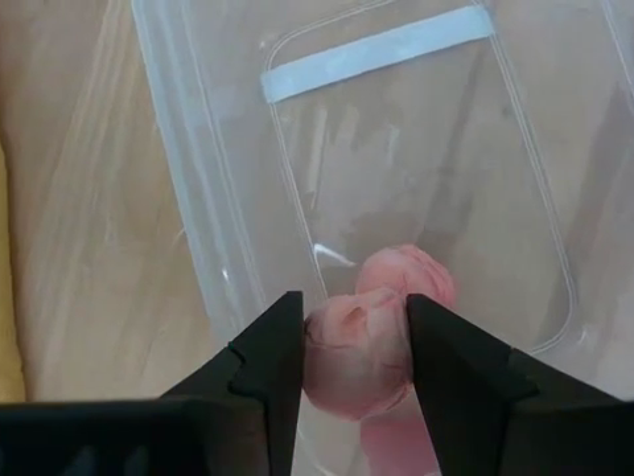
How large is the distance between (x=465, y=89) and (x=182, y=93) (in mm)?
101

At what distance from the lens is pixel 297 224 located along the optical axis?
0.151 meters

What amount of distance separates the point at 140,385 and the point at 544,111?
0.562 ft

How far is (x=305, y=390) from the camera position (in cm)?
9.8

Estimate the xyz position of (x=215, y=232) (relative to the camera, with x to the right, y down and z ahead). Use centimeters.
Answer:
(-3.6, -0.2, 15.5)

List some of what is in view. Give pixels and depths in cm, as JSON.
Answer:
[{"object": "pink round toy fruit", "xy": [354, 353], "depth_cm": 9.5}]

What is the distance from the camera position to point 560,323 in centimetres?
13.8

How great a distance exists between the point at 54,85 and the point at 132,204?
2.27 inches

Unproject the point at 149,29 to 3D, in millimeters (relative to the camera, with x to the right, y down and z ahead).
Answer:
(-63, -79, 162)

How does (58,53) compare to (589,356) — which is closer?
(589,356)

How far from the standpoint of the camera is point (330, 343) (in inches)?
3.77

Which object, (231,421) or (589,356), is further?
(589,356)

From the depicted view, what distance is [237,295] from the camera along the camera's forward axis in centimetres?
15.3

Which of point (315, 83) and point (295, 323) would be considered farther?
point (315, 83)

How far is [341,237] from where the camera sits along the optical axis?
14.9cm

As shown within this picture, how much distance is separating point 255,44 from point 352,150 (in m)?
0.053

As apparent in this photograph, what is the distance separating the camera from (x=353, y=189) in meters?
0.149

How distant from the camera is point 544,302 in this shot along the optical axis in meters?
0.139
